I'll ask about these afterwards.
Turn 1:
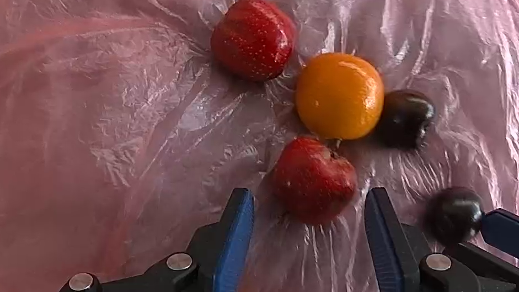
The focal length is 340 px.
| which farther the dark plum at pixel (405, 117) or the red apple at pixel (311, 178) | the dark plum |
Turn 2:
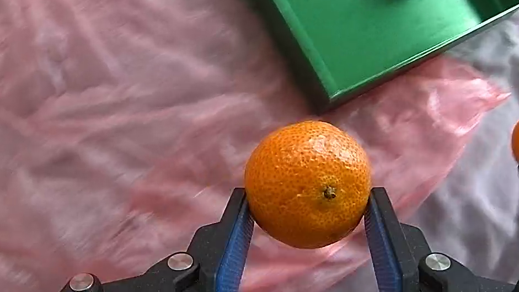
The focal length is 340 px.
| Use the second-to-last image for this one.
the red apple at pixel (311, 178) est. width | 3.2 cm |
